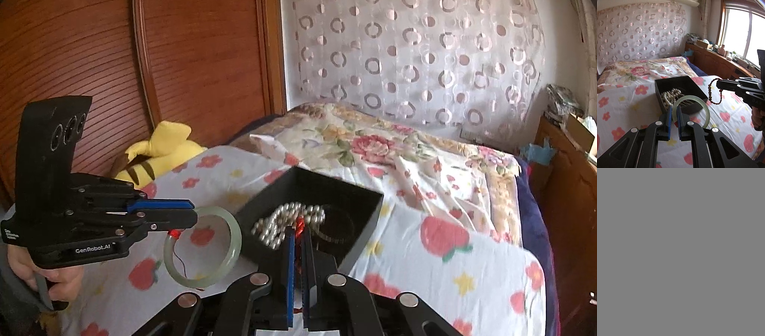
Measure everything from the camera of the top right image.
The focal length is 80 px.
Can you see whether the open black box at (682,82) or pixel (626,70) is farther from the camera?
pixel (626,70)
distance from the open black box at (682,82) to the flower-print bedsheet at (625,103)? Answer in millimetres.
217 millimetres
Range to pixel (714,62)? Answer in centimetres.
143.0 centimetres
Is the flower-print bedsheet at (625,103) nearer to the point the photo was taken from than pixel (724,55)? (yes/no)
yes
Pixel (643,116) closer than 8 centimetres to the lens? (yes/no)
no
